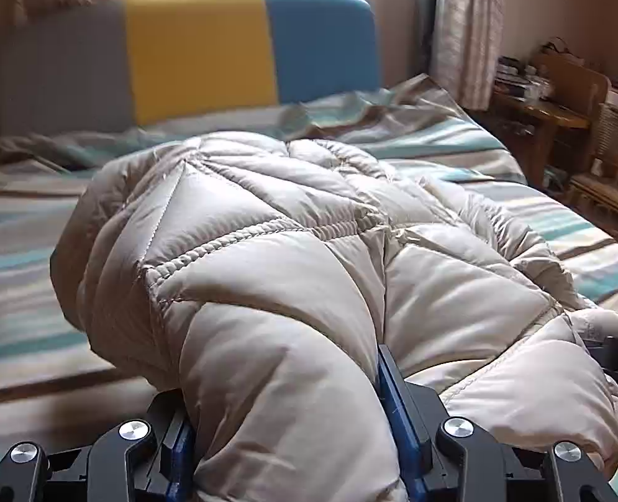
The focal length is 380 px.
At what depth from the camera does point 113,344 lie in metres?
0.11

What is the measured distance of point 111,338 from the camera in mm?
111

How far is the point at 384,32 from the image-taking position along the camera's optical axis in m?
1.31

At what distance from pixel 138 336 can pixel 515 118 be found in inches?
70.57

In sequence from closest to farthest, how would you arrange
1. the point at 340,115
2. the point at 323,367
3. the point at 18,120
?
the point at 323,367
the point at 18,120
the point at 340,115

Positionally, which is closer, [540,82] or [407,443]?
[407,443]

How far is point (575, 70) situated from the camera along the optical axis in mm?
1439

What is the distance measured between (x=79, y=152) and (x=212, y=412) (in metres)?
0.84

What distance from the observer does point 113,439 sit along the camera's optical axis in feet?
0.22

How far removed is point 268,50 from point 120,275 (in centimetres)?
97.6

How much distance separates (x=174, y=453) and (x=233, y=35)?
1.01 meters

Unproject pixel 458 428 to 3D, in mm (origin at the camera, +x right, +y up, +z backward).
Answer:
(32, -38, -72)

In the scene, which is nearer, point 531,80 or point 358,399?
point 358,399

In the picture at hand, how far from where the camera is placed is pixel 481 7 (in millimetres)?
1122

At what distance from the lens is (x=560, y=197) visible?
1.47m

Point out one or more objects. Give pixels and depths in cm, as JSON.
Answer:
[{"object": "headboard", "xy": [197, 52], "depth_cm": 83.6}]

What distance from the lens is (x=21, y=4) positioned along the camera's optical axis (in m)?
0.66

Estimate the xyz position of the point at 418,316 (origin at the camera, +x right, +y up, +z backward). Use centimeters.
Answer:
(4.0, -2.4, -13.6)
